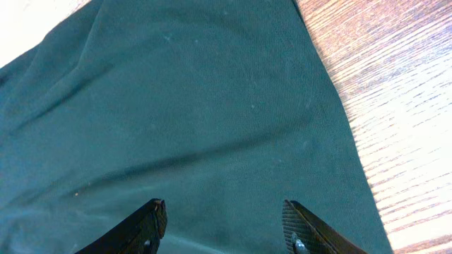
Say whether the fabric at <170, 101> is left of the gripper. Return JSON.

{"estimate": true}

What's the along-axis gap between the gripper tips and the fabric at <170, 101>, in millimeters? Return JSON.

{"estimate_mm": 139}

